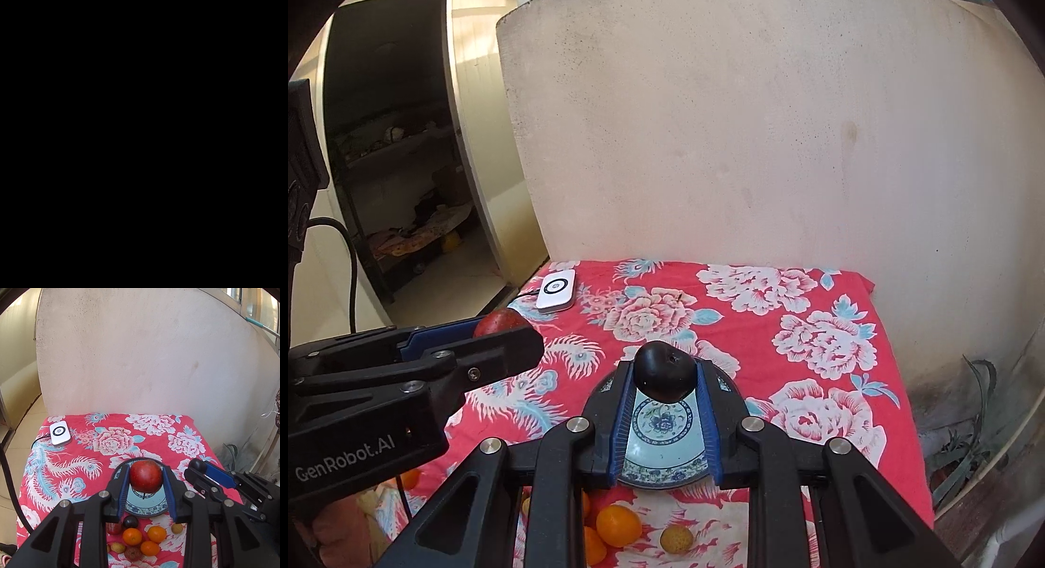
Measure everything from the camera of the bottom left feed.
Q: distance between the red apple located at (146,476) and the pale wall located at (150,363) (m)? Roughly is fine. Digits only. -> 0.36
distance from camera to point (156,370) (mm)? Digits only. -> 389
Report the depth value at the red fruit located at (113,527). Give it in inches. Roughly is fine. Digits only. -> 7
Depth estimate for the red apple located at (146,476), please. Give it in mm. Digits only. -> 102
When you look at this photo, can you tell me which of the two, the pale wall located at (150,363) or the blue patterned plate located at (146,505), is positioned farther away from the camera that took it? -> pale wall
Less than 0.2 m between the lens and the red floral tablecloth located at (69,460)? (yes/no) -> no
